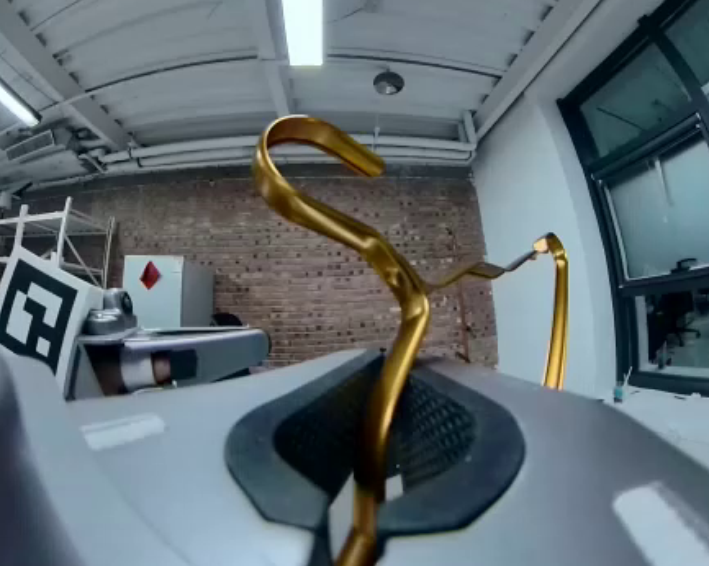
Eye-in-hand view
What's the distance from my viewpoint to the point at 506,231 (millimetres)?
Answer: 1885 millimetres.
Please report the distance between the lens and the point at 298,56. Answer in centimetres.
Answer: 98.9 centimetres.
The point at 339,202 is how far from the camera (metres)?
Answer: 2.198 metres.
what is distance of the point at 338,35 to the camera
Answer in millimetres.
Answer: 1129 millimetres.
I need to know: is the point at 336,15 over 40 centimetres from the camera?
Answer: Yes.
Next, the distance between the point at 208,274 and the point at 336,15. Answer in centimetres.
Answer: 213.9 centimetres.
